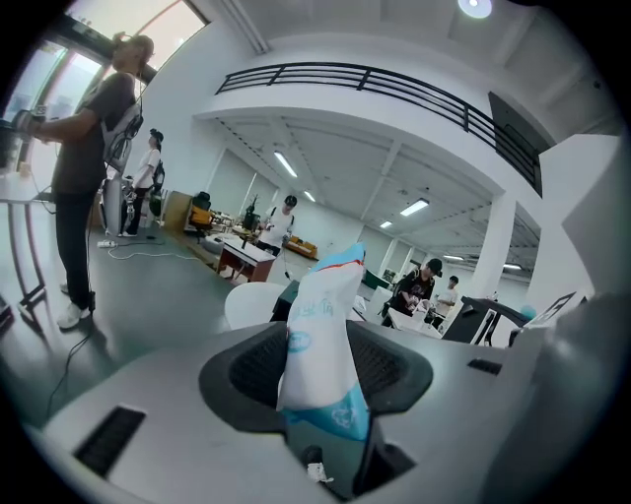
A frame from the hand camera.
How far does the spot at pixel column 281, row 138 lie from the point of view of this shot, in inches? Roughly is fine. around 102 inches
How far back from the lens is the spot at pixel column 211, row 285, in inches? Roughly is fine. around 62 inches
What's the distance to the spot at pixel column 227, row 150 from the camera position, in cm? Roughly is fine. around 349 centimetres
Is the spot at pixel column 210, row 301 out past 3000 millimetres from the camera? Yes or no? no
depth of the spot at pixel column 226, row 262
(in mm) around 1894 millimetres
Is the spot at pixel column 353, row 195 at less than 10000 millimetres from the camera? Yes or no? yes
